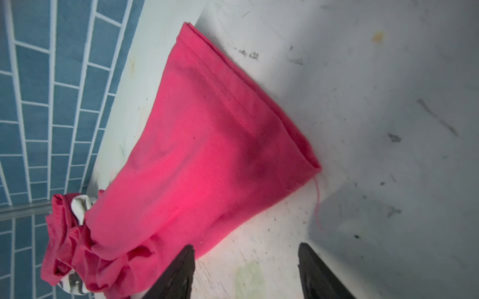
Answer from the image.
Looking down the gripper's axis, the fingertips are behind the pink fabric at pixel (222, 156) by 0.055m.
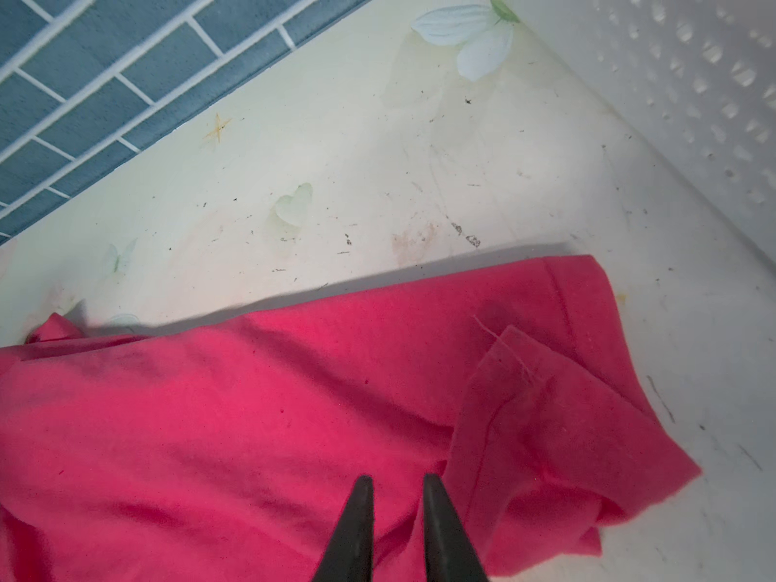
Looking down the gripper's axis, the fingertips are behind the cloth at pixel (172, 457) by 0.075m.
